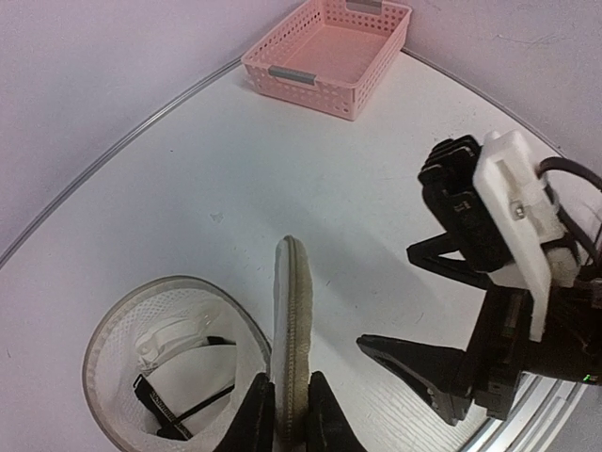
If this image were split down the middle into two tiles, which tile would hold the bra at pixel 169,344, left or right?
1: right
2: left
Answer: 2
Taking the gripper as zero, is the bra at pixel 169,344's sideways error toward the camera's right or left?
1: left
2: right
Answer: 1
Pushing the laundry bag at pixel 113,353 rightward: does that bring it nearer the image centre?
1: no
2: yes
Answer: 2
